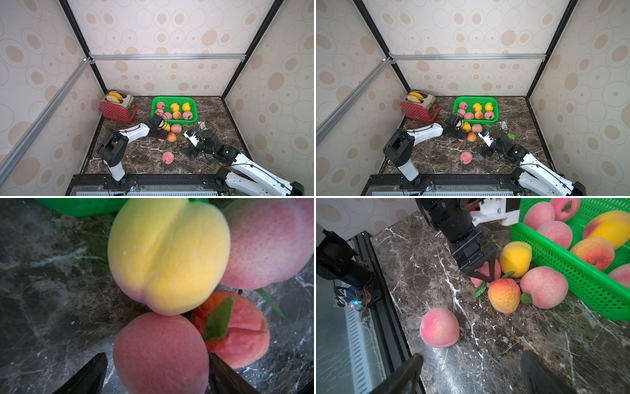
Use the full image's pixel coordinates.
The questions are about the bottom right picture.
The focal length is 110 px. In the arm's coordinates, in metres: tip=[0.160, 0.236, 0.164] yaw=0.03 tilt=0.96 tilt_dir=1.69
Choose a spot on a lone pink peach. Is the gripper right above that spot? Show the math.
Lone pink peach: pixel (439, 327)
Going straight down, the gripper lands at: (482, 357)
Gap right in the picture ≈ -0.072 m
Gap up in the picture ≈ 0.044 m
Picture right, in the arm's axes = (cos(yaw), sin(yaw)) = (cos(0.03), sin(0.03)) = (1.000, 0.030)
Picture up, in the arm's axes = (-sin(yaw), cos(yaw)) = (-0.030, 1.000)
Move = gap right × picture right + gap up × picture up = -0.072 × (1.000, 0.030) + 0.044 × (-0.030, 1.000) = (-0.073, 0.042) m
Goal = tip + move = (0.160, 0.236) + (-0.073, 0.042) = (0.087, 0.278) m
Distance to move = √((-0.073)² + 0.042²) = 0.084 m
Lined up (within 0.02 m)? 0.084 ≥ 0.02, so no
